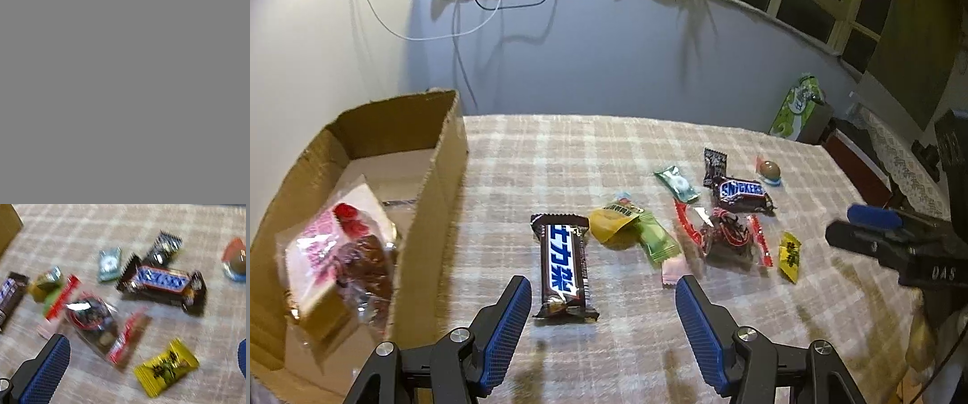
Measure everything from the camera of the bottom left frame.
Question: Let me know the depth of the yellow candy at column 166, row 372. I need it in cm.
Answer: 17.3

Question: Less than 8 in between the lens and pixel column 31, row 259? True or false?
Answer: False

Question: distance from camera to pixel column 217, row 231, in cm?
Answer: 24.1

